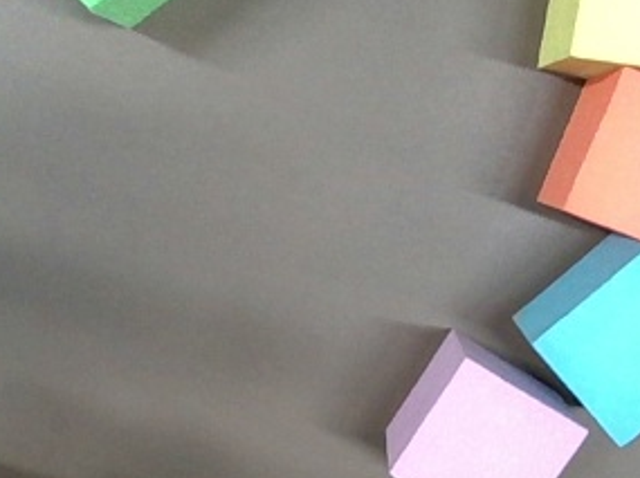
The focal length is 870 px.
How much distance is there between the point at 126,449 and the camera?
16.54 inches

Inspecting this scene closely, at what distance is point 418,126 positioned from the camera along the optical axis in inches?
15.64

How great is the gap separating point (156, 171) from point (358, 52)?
0.349 feet

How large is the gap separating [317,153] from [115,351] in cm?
13.4

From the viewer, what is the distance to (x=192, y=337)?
0.413 metres

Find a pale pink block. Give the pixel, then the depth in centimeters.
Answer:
[488, 438], 34.6 centimeters

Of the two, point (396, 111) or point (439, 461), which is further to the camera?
point (396, 111)

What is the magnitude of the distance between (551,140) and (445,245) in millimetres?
67

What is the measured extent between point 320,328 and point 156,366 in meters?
0.080

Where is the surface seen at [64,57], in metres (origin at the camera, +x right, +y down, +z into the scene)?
(-0.114, -0.081, 0.405)

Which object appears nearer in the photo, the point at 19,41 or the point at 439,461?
the point at 439,461

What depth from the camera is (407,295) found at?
1.326 ft

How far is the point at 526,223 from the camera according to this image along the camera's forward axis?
15.67 inches

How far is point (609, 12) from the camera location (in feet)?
1.078

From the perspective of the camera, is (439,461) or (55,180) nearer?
(439,461)

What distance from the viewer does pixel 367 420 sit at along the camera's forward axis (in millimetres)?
411

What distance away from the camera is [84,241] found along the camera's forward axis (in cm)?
41.2

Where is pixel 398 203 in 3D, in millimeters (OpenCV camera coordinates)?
(36, -16, 401)
